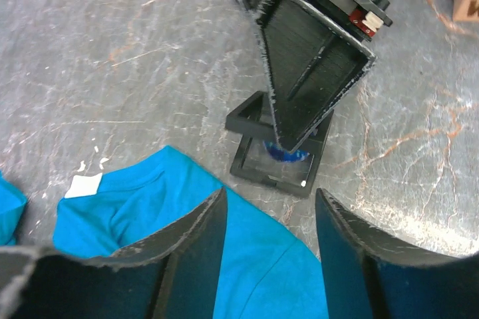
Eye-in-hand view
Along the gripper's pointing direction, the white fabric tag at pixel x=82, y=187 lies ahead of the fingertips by 2.5 inches.
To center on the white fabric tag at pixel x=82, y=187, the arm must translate left.
